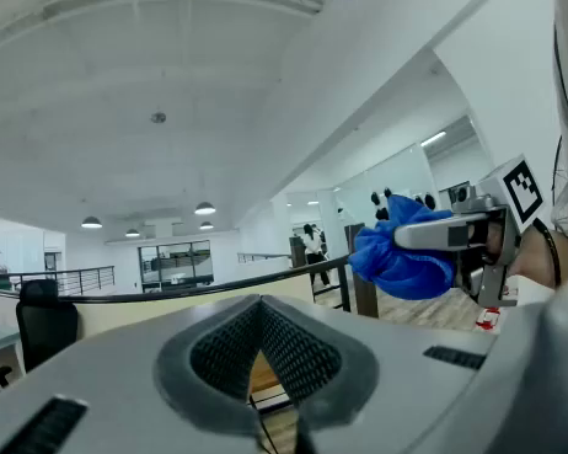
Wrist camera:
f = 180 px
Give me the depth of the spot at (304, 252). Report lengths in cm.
311.2 centimetres.

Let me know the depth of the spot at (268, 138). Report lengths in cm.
295.0 centimetres.

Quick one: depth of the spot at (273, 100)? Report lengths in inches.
101.0 inches.

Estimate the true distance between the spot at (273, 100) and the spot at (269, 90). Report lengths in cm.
19.1 centimetres.

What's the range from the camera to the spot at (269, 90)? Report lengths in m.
2.521 metres.

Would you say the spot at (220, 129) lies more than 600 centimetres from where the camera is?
Nope.

